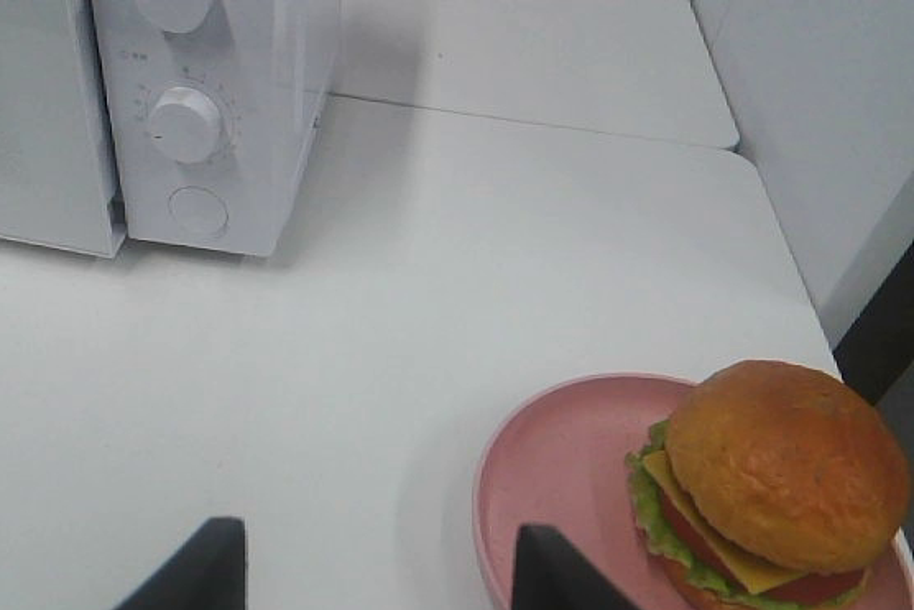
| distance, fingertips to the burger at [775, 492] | 0.265 m |
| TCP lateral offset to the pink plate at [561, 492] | 0.092 m to the right |
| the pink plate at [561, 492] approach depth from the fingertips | 0.260 m |
